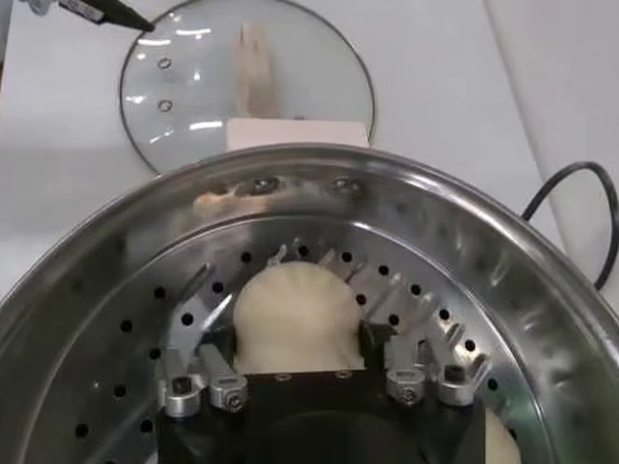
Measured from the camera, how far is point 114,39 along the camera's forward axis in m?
0.46

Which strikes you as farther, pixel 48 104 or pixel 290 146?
pixel 48 104

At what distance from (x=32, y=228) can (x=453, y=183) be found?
367mm

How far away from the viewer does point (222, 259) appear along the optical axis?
23.5 cm

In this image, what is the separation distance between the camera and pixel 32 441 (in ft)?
0.61

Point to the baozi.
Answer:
[293, 303]

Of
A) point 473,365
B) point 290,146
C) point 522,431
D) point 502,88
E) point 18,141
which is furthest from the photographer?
point 502,88

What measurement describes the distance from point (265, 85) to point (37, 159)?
0.24 metres

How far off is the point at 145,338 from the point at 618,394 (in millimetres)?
229

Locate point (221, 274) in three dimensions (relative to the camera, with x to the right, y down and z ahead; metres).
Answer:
(-0.051, 0.024, 0.235)

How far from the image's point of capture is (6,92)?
411mm

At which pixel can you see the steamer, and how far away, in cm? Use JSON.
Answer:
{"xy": [59, 341], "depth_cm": 19.0}

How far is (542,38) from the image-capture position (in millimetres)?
498

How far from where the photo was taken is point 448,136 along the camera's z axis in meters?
0.48

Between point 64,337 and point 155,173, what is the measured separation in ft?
0.81

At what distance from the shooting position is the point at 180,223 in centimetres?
21.0

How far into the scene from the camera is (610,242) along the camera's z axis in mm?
405

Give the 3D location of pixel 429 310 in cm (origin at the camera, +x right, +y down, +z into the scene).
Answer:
(7.1, 4.7, 25.4)

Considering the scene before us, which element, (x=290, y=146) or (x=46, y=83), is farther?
(x=46, y=83)
